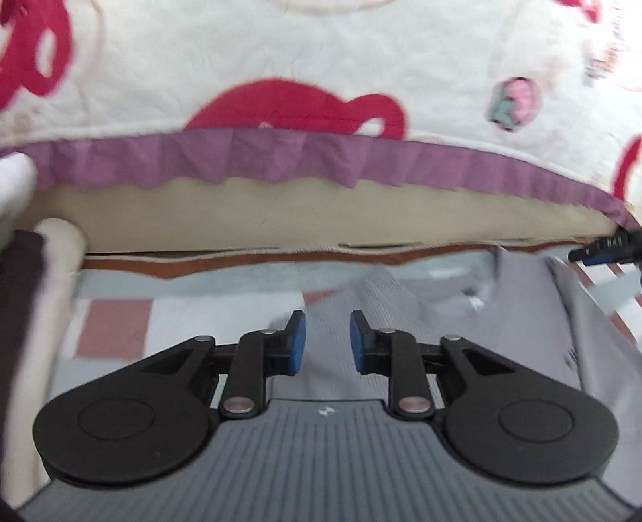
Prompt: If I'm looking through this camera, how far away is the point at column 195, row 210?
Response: 25.7 centimetres.

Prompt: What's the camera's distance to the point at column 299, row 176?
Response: 25.8 centimetres.

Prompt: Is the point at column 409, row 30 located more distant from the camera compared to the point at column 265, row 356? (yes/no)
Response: Yes.

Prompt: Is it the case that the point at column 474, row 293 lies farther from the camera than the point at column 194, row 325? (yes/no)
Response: Yes.

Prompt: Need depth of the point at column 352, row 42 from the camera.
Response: 18.2 centimetres.

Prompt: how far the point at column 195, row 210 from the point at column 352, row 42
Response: 19.8 centimetres.

